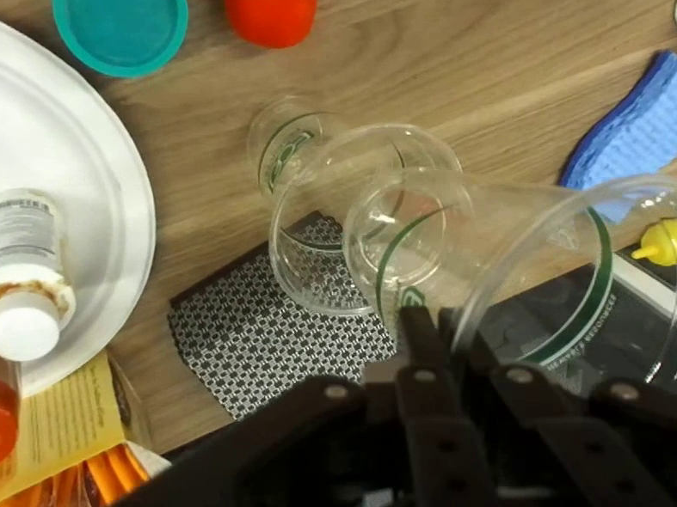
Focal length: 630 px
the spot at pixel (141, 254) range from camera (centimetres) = 34
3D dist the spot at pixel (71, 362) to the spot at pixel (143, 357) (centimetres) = 5
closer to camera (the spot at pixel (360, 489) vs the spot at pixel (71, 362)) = spot at pixel (360, 489)
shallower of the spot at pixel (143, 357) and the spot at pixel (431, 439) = spot at pixel (431, 439)
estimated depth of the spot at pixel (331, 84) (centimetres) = 36
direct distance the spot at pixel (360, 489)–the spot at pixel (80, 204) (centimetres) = 26
